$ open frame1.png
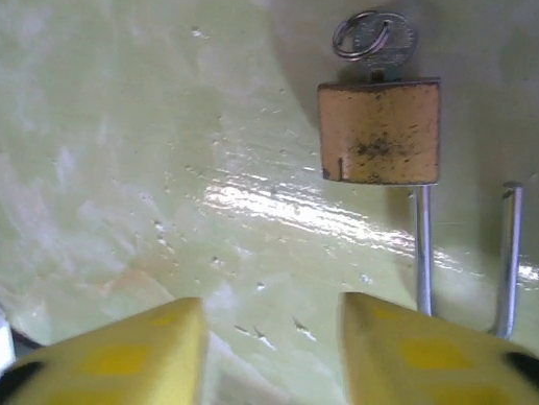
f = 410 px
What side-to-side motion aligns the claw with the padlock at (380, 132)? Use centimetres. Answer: right: 2.6 centimetres
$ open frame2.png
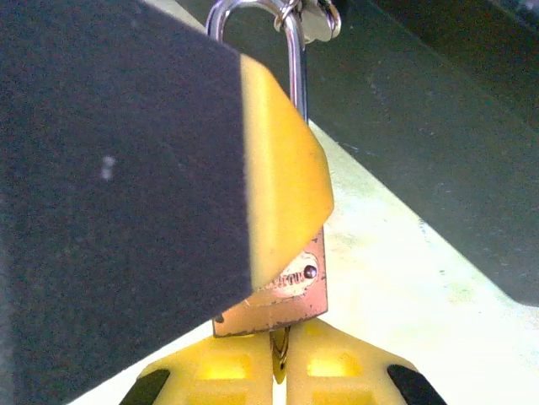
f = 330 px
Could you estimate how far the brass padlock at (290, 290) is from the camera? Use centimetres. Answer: approx. 7.7 centimetres
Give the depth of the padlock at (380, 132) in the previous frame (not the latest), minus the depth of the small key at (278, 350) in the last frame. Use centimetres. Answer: 2.2 centimetres
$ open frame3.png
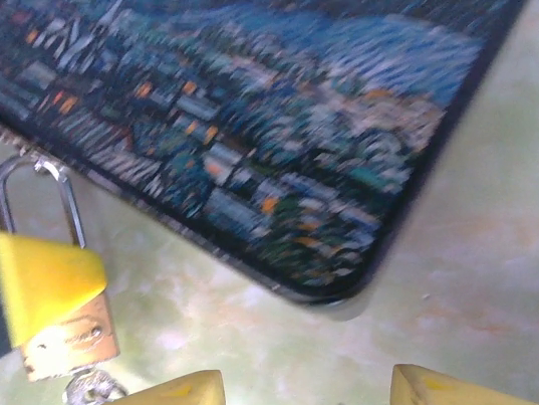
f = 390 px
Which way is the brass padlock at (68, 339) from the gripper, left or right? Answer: left
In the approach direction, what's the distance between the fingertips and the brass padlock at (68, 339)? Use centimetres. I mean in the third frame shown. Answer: approx. 5.9 centimetres
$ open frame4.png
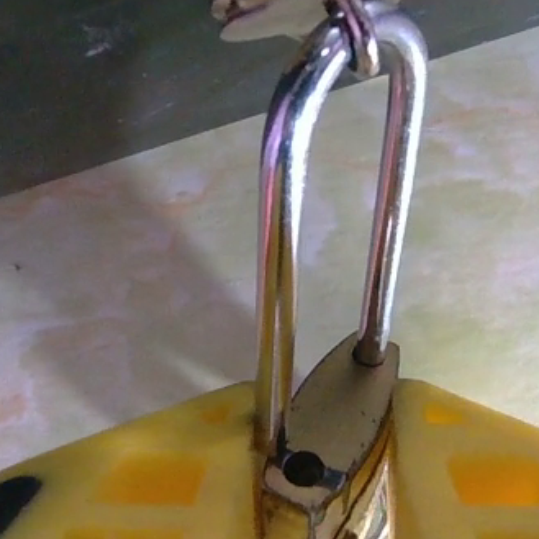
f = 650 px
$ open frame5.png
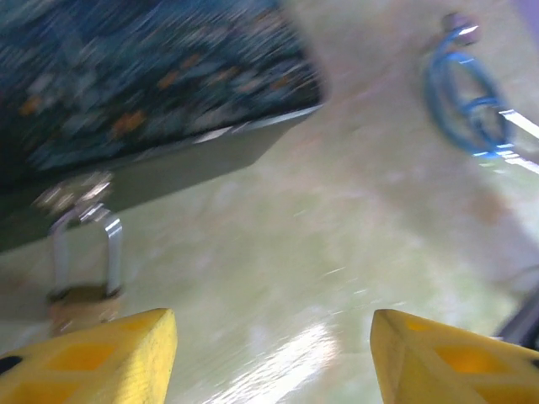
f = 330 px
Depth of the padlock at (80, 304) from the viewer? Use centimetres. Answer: approx. 15.0 centimetres
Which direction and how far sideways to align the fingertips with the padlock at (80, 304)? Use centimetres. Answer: left: 8.9 centimetres
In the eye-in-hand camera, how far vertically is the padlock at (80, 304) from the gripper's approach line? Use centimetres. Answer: down: 4.2 centimetres
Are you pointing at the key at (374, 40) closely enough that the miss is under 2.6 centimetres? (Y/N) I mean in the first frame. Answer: N
